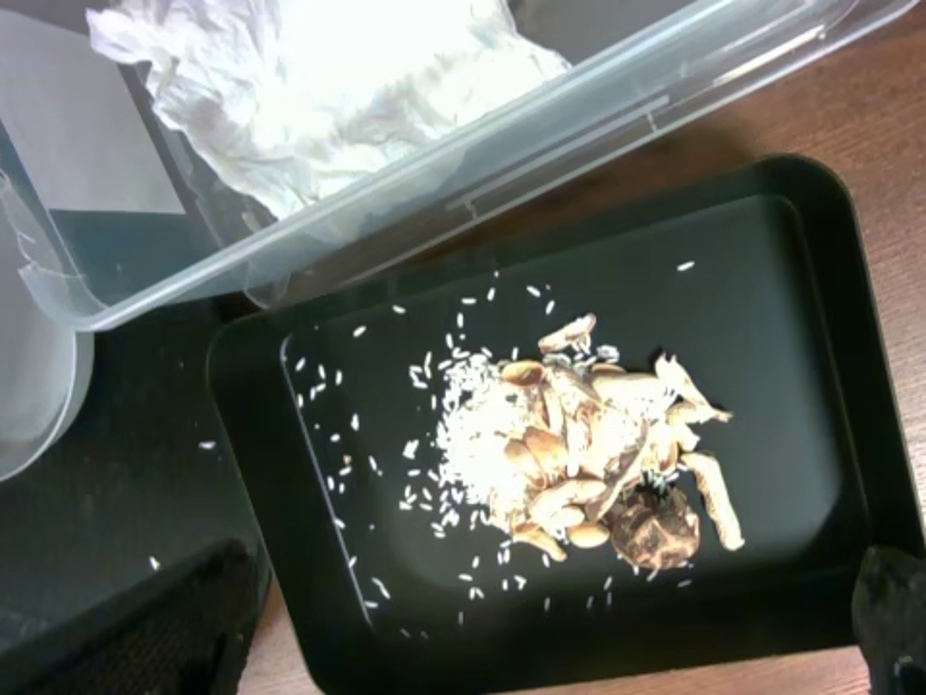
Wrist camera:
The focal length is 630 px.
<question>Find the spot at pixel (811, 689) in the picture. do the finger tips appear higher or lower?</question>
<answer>Higher.</answer>
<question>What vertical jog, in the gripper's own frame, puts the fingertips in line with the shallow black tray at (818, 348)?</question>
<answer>Down by 3.9 cm.</answer>
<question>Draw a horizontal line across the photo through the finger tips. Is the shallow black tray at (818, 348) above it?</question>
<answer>Yes.</answer>
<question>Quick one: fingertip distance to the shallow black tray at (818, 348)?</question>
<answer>About 20.5 cm.</answer>
